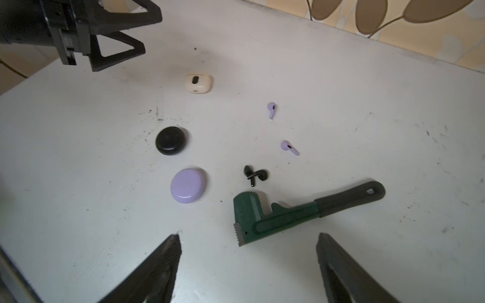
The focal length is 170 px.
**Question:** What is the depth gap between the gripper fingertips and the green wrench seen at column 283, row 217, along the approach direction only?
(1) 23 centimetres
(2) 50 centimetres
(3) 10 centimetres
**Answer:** 3

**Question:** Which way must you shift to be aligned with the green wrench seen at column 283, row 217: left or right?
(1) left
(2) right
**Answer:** 2

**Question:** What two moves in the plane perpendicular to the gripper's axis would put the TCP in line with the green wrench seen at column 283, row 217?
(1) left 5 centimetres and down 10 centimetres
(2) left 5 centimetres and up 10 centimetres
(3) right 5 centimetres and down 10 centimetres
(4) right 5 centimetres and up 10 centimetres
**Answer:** 3

